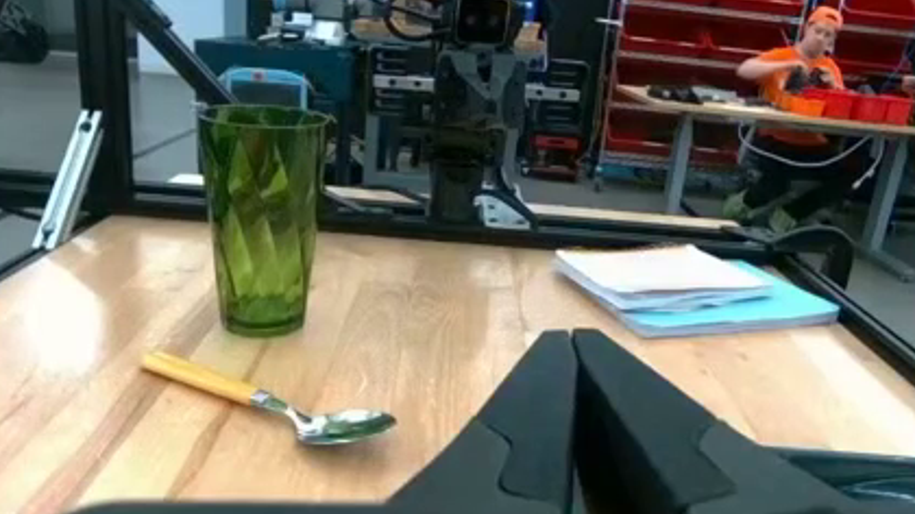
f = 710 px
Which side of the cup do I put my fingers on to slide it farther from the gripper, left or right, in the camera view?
Right
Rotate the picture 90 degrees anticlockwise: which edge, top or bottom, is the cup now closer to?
Bottom
